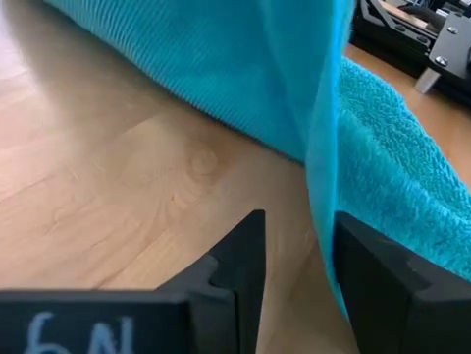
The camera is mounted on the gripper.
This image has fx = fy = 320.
Depth reading at the teal towel seen at (244, 55)? Answer in inches. Return JSON.
=> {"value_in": 5.6}
My fingers vs the teal towel seen at (244, 55): how far apart, left to right? Answer in inches. Return JSON. Use signs: + is right.
=> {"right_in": -0.7}
As viewed from the wrist camera, by how much is the teal towel seen at (244, 55) above or below the gripper's line? Answer in inches. Return JSON. Use signs: + is up.
=> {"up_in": 2.2}
